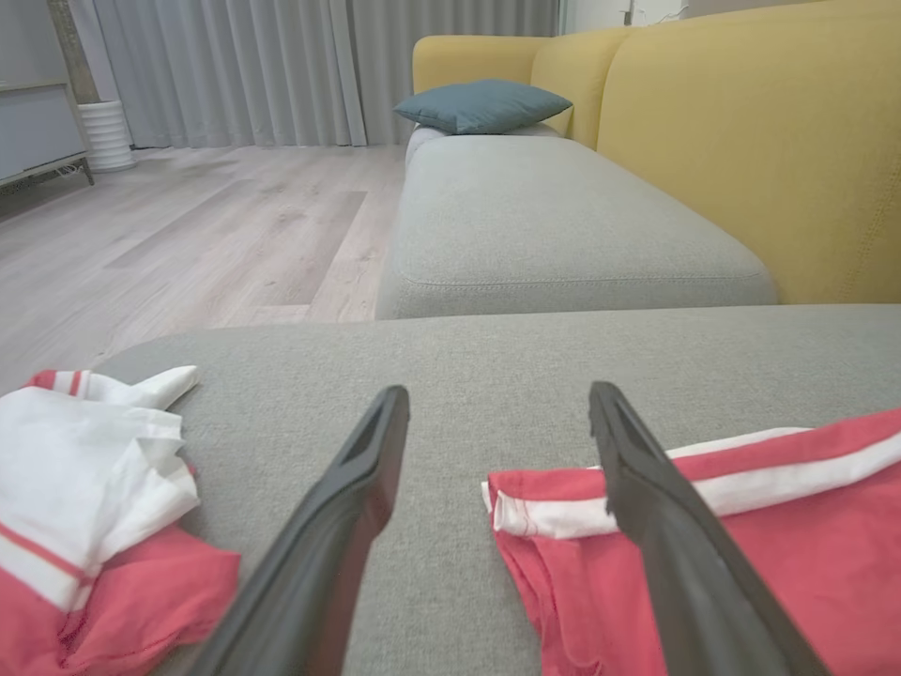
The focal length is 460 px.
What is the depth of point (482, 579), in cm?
20.6
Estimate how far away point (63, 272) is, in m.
1.410
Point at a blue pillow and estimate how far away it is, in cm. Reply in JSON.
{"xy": [485, 106], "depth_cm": 154.0}
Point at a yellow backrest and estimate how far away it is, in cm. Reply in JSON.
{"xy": [865, 128], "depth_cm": 54.5}
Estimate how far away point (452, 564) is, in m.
0.212
